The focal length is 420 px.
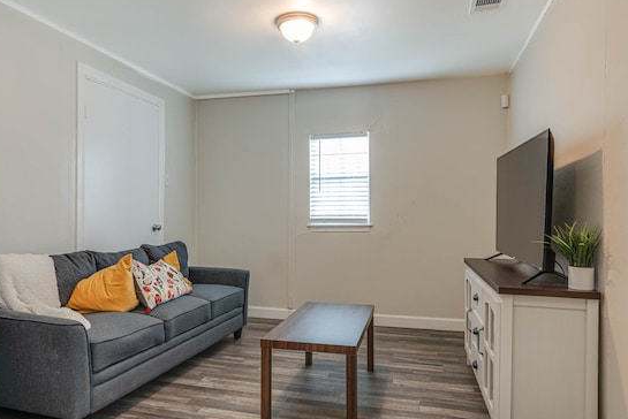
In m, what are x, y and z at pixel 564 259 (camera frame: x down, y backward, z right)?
(0.29, -2.49, 1.43)

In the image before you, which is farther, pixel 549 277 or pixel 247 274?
pixel 247 274

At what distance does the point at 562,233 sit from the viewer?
219cm

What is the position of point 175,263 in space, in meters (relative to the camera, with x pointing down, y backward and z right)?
(0.48, -3.77, -1.25)

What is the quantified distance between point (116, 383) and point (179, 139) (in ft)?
9.52

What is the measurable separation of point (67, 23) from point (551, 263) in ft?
11.5

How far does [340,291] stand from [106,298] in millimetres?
2439

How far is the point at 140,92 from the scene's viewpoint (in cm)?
395

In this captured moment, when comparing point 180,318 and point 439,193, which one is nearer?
point 180,318

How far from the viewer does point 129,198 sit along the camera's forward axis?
3.83m

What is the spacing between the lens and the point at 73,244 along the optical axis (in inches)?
125

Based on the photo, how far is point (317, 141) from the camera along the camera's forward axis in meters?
4.63

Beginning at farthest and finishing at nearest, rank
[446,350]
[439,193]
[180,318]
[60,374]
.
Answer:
[439,193] > [446,350] > [180,318] > [60,374]

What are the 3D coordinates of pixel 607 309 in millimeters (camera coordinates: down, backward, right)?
(441, -1920, 1296)

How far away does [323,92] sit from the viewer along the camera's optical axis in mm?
4614

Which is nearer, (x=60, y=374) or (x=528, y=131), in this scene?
(x=60, y=374)

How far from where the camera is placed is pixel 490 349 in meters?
2.33

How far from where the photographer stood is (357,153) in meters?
4.54

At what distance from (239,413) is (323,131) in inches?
118

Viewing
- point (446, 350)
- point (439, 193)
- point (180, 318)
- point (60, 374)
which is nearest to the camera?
point (60, 374)

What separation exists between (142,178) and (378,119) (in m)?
2.46

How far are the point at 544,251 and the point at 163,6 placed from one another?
2.71 m

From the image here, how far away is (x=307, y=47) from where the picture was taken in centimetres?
348
